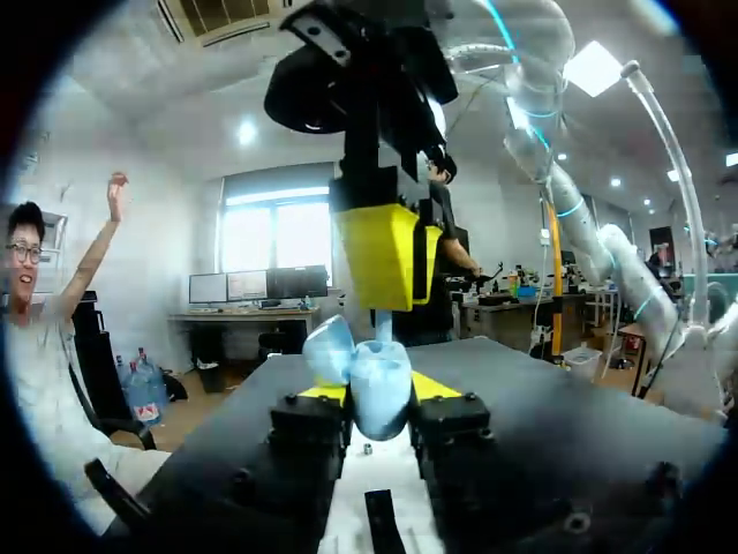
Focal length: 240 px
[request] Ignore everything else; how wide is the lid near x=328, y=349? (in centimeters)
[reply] 2.2cm.
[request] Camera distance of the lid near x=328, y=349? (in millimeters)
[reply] 96mm.
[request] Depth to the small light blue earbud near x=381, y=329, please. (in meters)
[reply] 0.102m.
